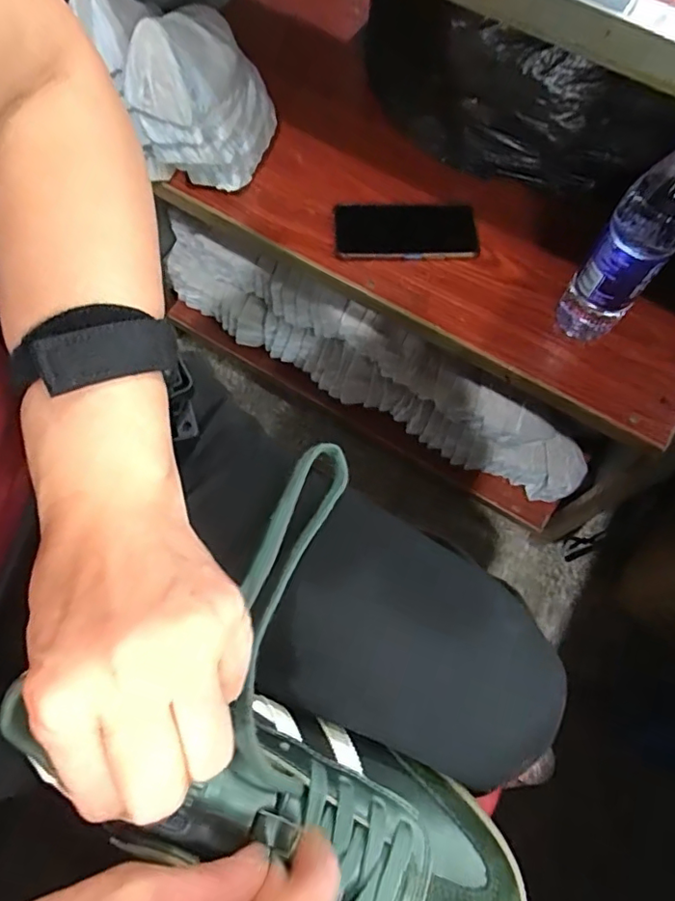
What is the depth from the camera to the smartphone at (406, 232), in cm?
62.7
